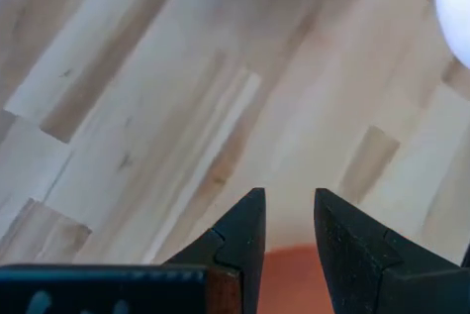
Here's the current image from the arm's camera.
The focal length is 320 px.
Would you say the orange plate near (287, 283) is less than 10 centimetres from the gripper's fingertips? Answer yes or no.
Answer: No.
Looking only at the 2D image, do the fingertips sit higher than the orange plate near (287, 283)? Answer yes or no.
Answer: Yes.
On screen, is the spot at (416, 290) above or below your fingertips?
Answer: Below.
